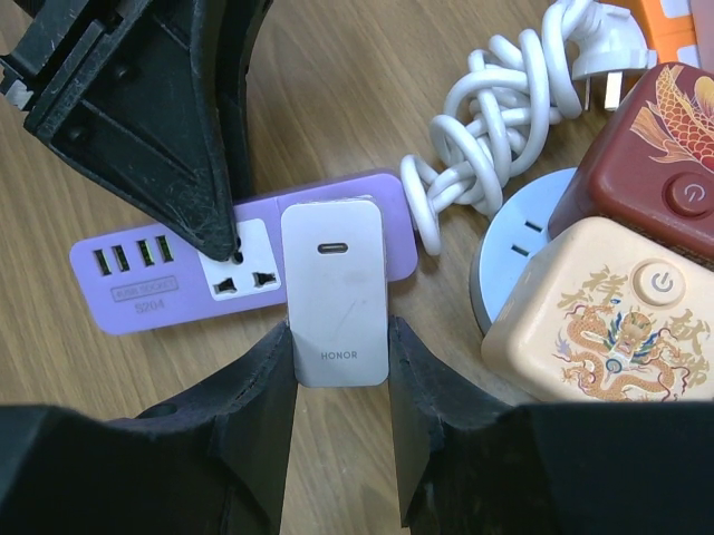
Turn this photo 90° to the right: does the white charger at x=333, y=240 end up above or below the cream dragon-printed cube socket?
above
If the white charger rolls and bumps the cream dragon-printed cube socket, does the cream dragon-printed cube socket get pushed right or left as the camera sees it?
right
